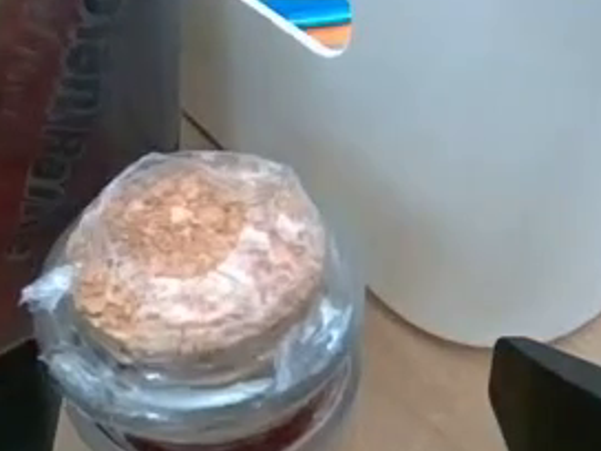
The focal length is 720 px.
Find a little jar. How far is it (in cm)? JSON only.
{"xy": [193, 297], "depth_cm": 7.4}
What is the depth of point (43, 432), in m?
0.098
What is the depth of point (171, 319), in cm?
7.3
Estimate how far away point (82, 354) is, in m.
0.077
